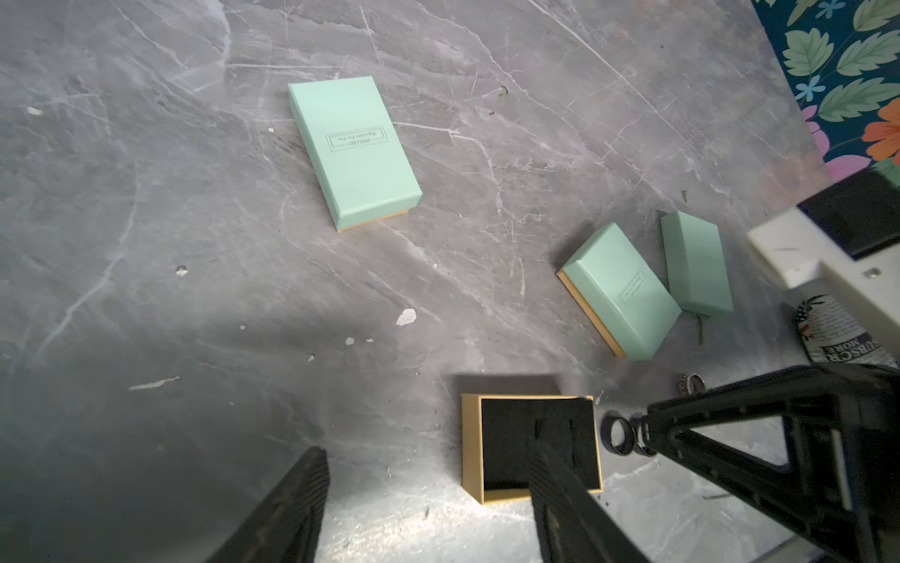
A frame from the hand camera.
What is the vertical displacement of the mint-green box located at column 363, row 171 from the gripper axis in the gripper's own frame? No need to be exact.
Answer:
Moving 6 centimeters up aligns it.
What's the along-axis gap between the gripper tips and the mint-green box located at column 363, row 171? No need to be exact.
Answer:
About 12 centimeters, forward only.
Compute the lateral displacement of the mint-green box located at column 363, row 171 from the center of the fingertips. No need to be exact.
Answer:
4 centimeters to the left, more or less.
